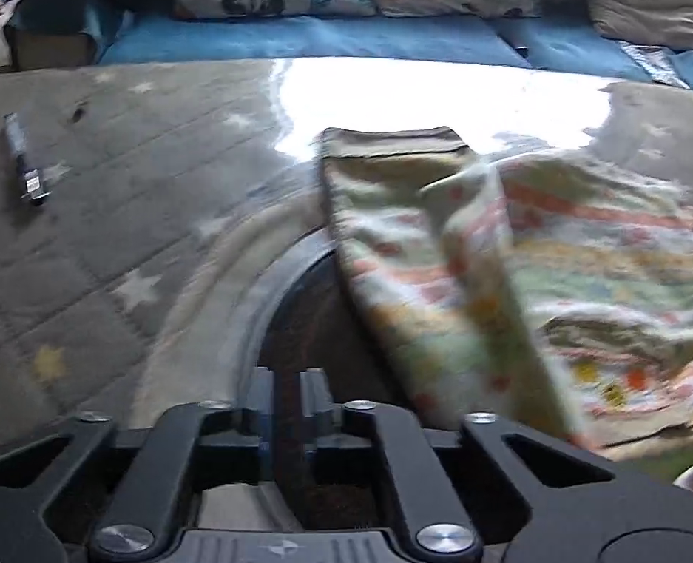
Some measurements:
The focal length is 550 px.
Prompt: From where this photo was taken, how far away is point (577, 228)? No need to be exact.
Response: 32 centimetres.

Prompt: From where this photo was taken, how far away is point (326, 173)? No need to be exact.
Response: 34 centimetres.

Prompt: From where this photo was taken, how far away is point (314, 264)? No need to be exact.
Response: 29 centimetres.

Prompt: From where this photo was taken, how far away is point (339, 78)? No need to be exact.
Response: 45 centimetres.

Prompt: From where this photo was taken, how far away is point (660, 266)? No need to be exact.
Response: 30 centimetres.

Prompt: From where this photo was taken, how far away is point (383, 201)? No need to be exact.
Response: 33 centimetres.

